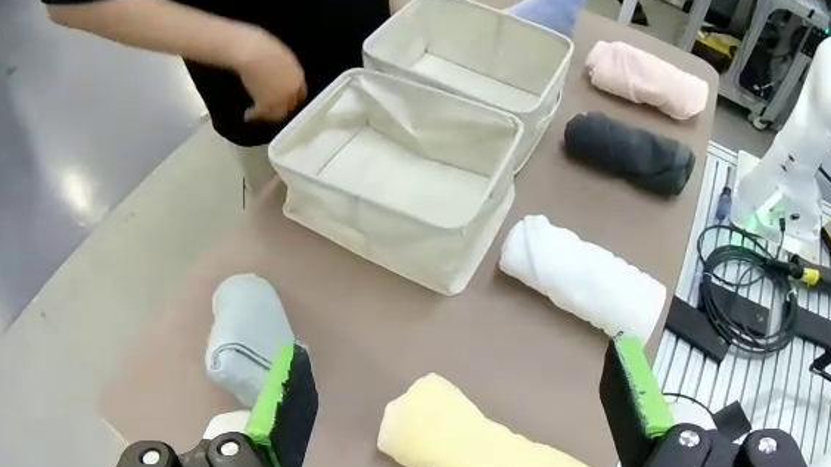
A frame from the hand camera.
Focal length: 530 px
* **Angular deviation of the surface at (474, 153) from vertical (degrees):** 3°
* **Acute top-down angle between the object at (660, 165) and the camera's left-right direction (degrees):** 27°
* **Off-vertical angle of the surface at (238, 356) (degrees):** 20°
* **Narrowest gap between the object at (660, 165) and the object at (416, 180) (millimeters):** 119 mm
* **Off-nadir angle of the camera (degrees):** 34°
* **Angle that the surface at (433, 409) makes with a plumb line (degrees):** 82°
